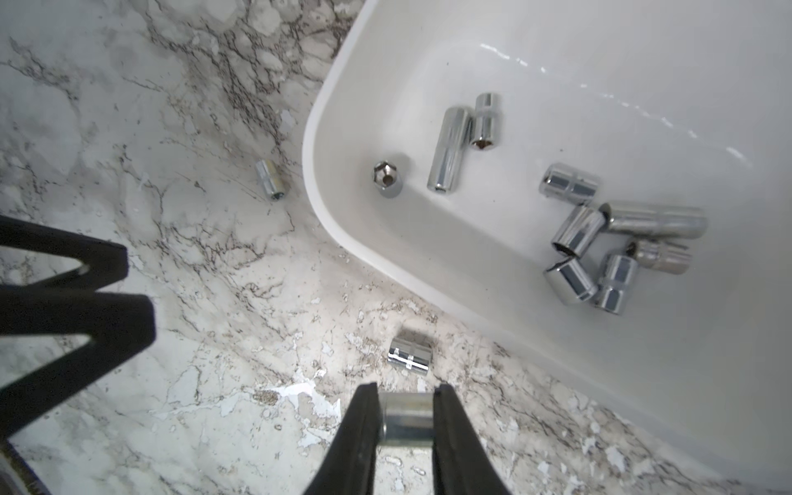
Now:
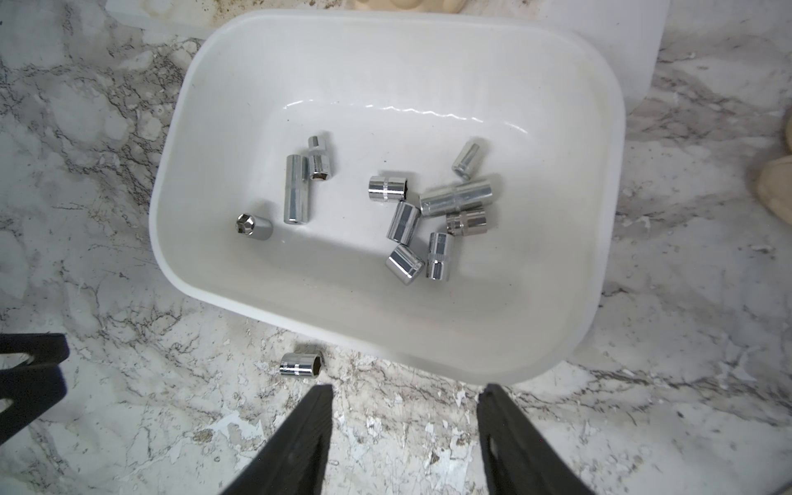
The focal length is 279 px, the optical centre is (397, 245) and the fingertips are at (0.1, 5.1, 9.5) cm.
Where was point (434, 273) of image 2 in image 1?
[607, 302]
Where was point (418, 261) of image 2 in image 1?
[593, 283]
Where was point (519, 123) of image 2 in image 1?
[752, 157]
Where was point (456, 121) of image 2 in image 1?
[665, 129]
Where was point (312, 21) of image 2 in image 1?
out of view
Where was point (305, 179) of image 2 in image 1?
[463, 142]
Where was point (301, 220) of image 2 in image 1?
[448, 188]
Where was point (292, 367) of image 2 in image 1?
[405, 358]
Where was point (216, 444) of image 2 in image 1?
[280, 410]
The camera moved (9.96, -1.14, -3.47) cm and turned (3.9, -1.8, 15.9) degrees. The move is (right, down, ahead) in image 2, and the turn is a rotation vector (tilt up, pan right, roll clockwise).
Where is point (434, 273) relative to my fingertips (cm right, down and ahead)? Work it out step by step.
Match in image 1: (607, 302)
Lens distortion: small
Corrected for the turn = (607, 302) rotated by (-3.9, 1.8, -15.9) degrees = (634, 260)
Disparity in x = 634 - 434 = 200 px
Pixels from centre = 634 - 397 = 237 px
Depth = (focal length * move right - pixels from centre * move ahead) / disparity = (279 * 9.96 - 237 * (-3.47)) / 200 = (2778.84 - (-822.39)) / 200 = 3601.23 / 200 = 18.0 cm
Right of the camera = (x - centre x) * depth / focal length = (434 - 397) * 18.0 / 279 = 2.4 cm
Down from the camera = (y - centre y) * depth / focal length = (273 - 245) * 18.0 / 279 = 1.8 cm
Offset = (right, down, depth) - fingertips = (2.4, 1.8, 18.0) - (0.1, 5.1, 9.5) = (2.3, -3.3, 8.5) cm
Would closing now pinch that exact spot? no
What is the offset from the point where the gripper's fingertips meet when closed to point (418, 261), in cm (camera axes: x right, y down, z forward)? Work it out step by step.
Match in image 1: (593, 283)
Lens distortion: small
Corrected for the turn = (593, 283) rotated by (-3.9, 1.8, -15.9) degrees = (613, 245)
Disparity in x = 613 - 418 = 195 px
Pixels from centre = 613 - 397 = 216 px
Depth = (focal length * move right - pixels from centre * move ahead) / disparity = (279 * 9.96 - 216 * (-3.47)) / 195 = (2778.84 - (-749.52)) / 195 = 3528.36 / 195 = 18.1 cm
Right of the camera = (x - centre x) * depth / focal length = (418 - 397) * 18.1 / 279 = 1.4 cm
Down from the camera = (y - centre y) * depth / focal length = (261 - 245) * 18.1 / 279 = 1.0 cm
Offset = (right, down, depth) - fingertips = (1.4, 1.0, 18.1) - (0.1, 5.1, 9.5) = (1.3, -4.1, 8.6) cm
Would closing now pinch that exact spot? no
